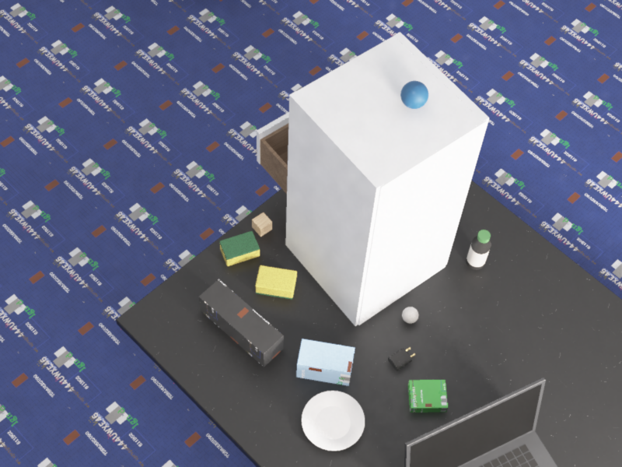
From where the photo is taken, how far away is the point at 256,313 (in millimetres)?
2445

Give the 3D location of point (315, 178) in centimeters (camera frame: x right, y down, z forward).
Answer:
(0.9, -11.8, 224.1)

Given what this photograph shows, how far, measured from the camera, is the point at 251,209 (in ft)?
11.451

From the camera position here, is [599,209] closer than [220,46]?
Yes

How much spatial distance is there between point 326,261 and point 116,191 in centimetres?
128.3

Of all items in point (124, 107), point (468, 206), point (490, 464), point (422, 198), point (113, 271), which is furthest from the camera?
point (124, 107)

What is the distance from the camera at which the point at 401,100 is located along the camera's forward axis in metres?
2.125

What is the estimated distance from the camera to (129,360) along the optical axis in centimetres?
318.9

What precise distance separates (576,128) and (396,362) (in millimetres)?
1621

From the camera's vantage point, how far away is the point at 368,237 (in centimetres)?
216.8

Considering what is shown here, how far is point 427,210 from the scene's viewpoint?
88.73 inches

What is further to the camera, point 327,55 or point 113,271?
point 327,55

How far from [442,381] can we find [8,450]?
136.3 cm

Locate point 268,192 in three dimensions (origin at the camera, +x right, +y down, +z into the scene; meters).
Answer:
(-0.144, -0.138, 3.529)

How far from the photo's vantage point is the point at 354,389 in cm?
243.1

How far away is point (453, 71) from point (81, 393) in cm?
177.3

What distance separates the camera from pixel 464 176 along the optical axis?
2.247 m
